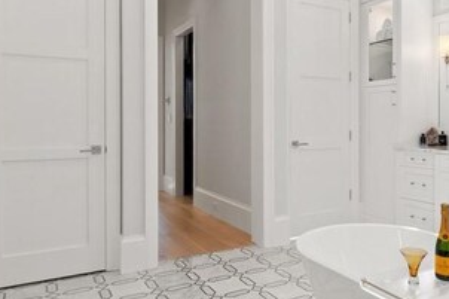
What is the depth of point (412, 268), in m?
1.49
